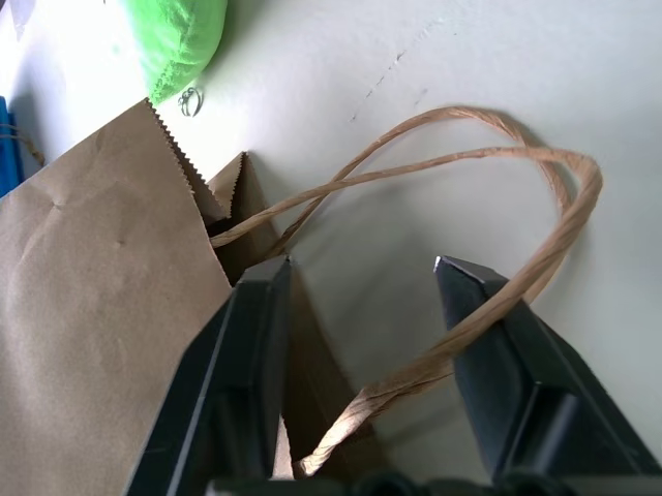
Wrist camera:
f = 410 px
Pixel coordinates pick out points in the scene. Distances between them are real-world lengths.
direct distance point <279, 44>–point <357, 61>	0.043 meters.
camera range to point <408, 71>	0.129 meters.
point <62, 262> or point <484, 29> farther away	Point <62, 262>.
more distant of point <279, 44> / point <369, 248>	Point <279, 44>.
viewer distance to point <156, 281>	0.123 meters.
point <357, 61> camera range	0.142 meters.
